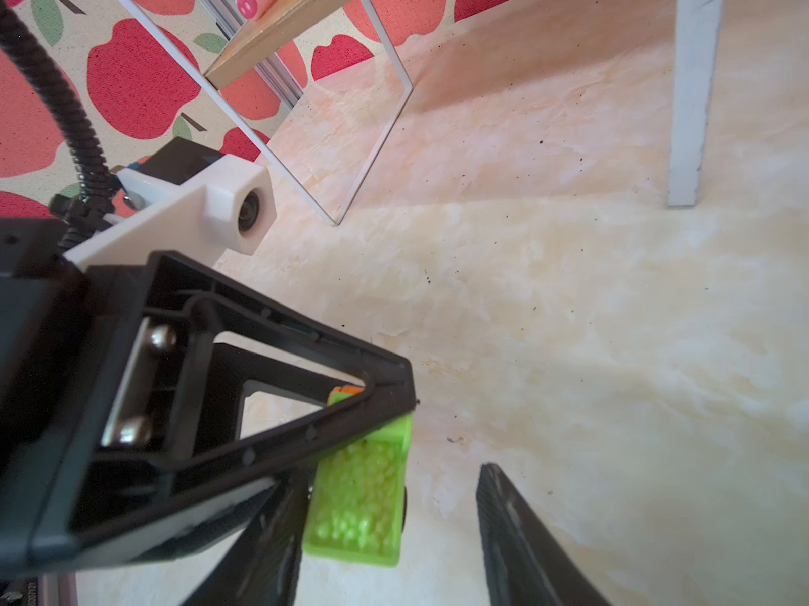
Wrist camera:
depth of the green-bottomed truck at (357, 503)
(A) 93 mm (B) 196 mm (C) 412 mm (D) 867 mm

(A)

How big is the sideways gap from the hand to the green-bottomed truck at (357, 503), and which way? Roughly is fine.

9 mm to the left.

